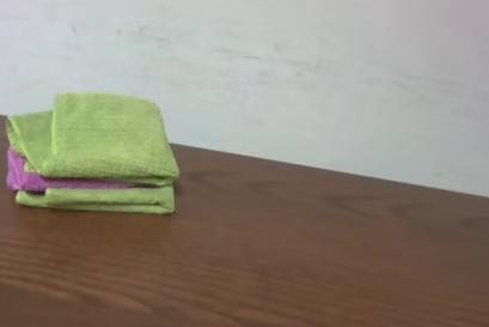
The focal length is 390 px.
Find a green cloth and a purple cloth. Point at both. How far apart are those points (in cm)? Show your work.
Green cloth: pixel (146, 200), depth ≈ 42.8 cm
Purple cloth: pixel (24, 181), depth ≈ 38.5 cm
Difference across the image ≈ 11.5 cm
Depth difference = 42.8 − 38.5 = 4.3 cm
Straight-line distance = √(difference across the image² + depth difference²) = √(11.5² + 4.3²) = 12.3 cm
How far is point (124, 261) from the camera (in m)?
0.365
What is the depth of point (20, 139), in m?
0.416
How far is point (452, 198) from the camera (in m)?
0.613
